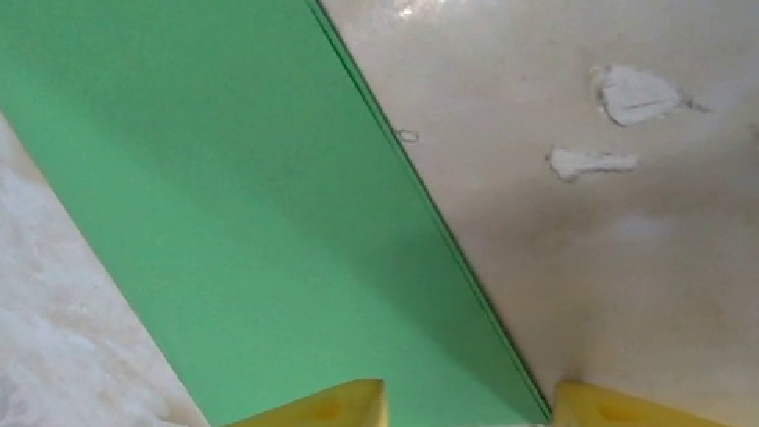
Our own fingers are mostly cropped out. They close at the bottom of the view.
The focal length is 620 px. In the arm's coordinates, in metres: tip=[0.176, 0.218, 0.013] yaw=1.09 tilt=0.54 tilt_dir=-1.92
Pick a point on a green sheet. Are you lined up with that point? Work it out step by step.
Green sheet: pixel (151, 44)
Where the gripper would land: (487, 385)
Error right in the picture ~ -0.064 m
Error up in the picture ~ 0.047 m
Picture right, in the arm's axes = (cos(yaw), sin(yaw)) = (cos(1.09), sin(1.09)) = (0.462, 0.887)
Picture up, in the arm's axes = (-sin(yaw), cos(yaw)) = (-0.887, 0.462)
Move = error right * picture right + error up * picture up = -0.064 * (0.462, 0.887) + 0.047 * (-0.887, 0.462) = (-0.071, -0.035) m
New position = tip + move = (0.176, 0.218) + (-0.071, -0.035) = (0.105, 0.183) m
Distance to move = sqrt((-0.071)**2 + (-0.035)**2) = 0.079 m
Lined up (within 0.02 m)? 0.079 >= 0.02, so no
